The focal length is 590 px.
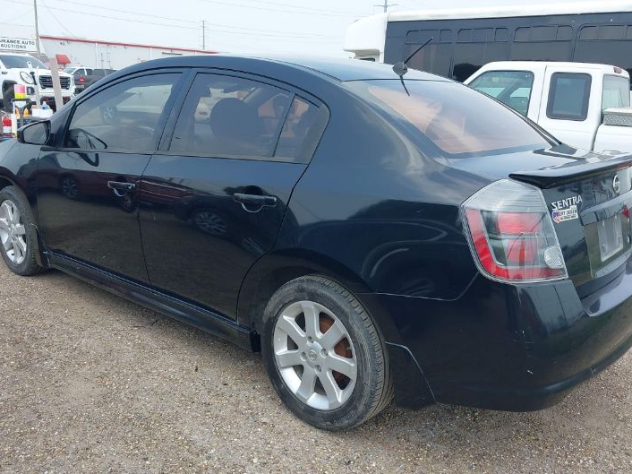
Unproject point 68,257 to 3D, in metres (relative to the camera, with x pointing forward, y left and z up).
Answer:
(3.97, 1.67, -0.14)

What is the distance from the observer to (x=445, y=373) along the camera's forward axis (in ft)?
7.59

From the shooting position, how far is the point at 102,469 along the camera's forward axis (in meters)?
2.40

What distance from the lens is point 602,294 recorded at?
2.42 metres

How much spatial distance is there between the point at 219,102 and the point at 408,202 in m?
1.30

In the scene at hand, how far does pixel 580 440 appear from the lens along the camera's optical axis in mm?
2728

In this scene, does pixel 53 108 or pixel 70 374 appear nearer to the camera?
pixel 70 374

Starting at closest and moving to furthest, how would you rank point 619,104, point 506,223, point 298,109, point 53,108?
point 506,223
point 298,109
point 619,104
point 53,108

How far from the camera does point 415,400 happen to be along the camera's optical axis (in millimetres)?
2425

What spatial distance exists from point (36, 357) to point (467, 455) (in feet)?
7.74

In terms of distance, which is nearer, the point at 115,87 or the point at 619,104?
the point at 115,87

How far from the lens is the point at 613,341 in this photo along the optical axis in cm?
245

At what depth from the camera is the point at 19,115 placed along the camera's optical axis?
10033mm

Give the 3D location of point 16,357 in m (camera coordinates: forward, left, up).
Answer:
(3.28, 1.67, -0.67)

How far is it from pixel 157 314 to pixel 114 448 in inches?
58.0

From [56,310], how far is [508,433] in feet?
9.55

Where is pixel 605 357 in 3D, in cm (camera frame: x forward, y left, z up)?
(244, -120, -50)

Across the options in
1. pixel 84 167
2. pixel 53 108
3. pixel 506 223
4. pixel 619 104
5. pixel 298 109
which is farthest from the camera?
pixel 53 108

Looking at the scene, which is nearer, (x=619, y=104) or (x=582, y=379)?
(x=582, y=379)

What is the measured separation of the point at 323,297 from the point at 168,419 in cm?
96

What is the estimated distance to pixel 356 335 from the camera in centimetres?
247

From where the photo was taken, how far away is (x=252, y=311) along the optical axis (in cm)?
293

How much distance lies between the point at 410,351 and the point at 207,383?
1252 millimetres
